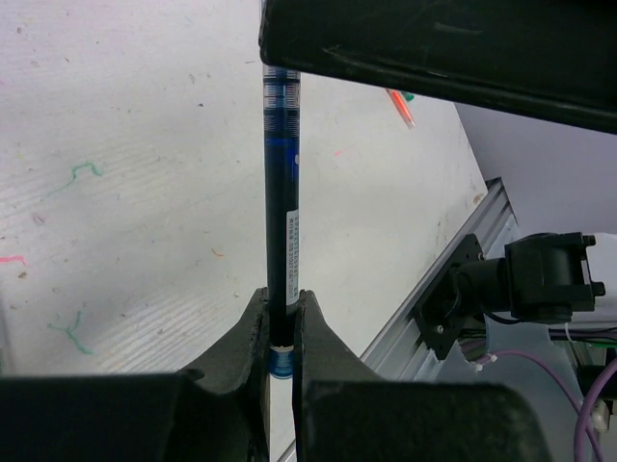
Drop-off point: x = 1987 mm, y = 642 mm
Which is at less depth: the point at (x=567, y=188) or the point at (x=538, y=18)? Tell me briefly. The point at (x=538, y=18), by the look of it.
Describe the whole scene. A black gripper holds a dark pen with a barcode label above a pale tabletop marked with green and pink scribbles. An orange pen-like item lies near the table's far edge. To the right, a metal rail runs along the table, with a black mechanical device and cables beyond it.
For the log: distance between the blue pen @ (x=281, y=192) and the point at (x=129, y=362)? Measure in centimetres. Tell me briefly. Approximately 16.5 centimeters.
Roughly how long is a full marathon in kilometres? About 42 kilometres
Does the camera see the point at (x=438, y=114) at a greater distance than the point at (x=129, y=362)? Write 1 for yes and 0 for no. 1
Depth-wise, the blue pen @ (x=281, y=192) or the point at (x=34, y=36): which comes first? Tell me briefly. The blue pen @ (x=281, y=192) is closer to the camera.
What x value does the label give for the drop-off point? 1987 mm
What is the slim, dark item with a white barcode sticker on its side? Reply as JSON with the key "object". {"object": "pen"}
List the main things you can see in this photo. In view are a dark pen held in black gripper fingers, a pale tabletop with coloured marks, an orange pen-like item, a metal rail, a black jointed device and some purple cables.
